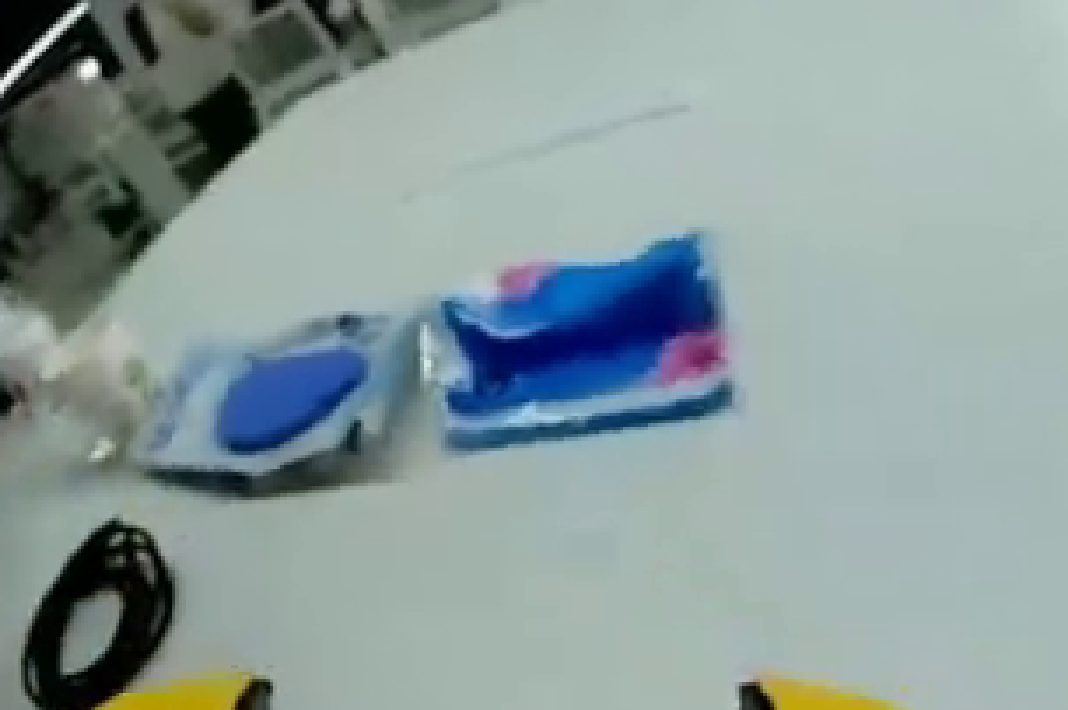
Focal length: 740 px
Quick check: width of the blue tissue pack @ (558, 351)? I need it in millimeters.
130

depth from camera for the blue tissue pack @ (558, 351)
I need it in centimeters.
32.1

